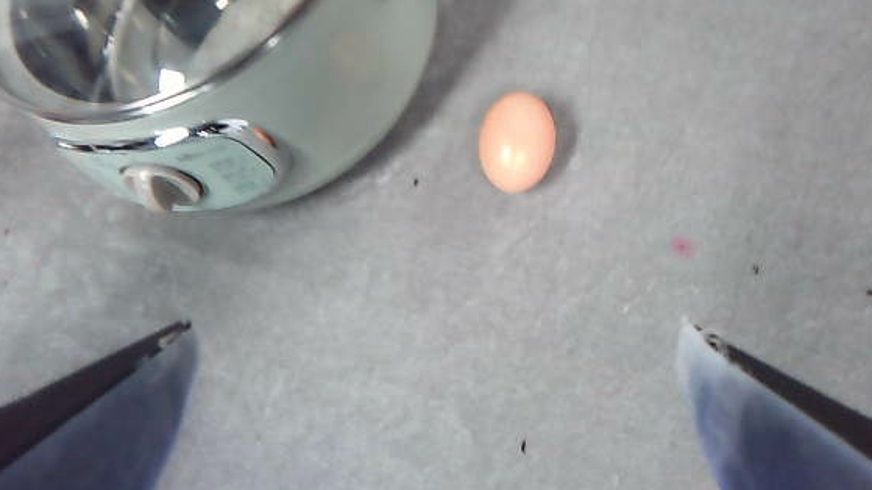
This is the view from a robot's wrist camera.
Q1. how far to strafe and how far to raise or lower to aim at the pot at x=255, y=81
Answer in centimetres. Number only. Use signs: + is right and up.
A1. -9, 1

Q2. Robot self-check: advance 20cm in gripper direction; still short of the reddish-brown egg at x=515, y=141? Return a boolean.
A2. true

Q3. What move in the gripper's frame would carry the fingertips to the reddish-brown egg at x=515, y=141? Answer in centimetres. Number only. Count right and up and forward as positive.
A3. 3, -3, 25

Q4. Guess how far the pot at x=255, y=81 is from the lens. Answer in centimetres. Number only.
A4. 32

